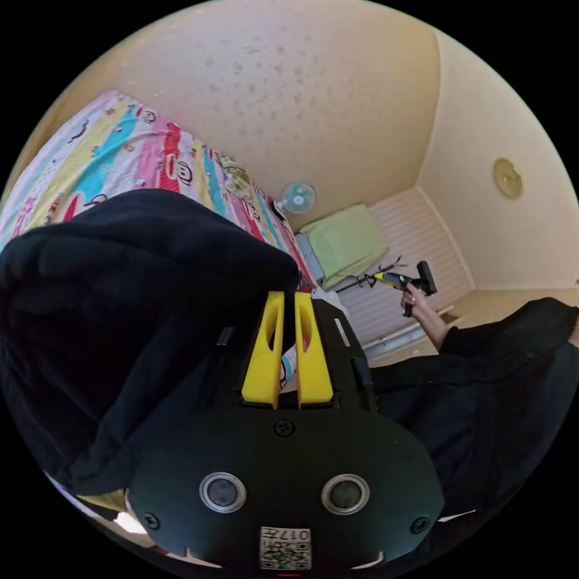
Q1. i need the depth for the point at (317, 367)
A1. About 0.073 m.

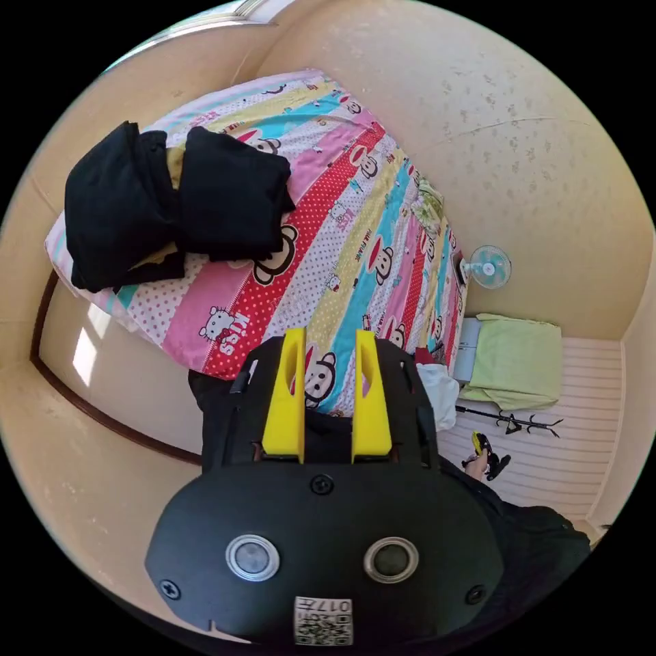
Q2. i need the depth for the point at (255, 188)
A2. About 0.314 m.

